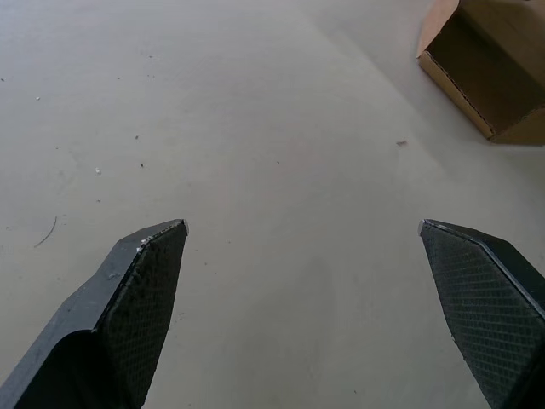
Question: How far is the point at (348,304) from me, looking through this camera (mm)? Format: JSON
Answer: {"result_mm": 117}

Question: what is the distance from camera to the point at (210,211) minus the distance to the point at (507,360)
Answer in mm. Format: JSON
Answer: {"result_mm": 59}

Question: Which one's nearer, the point at (40,28) or the point at (312,310)? Format: JSON
Answer: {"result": "point at (312,310)"}

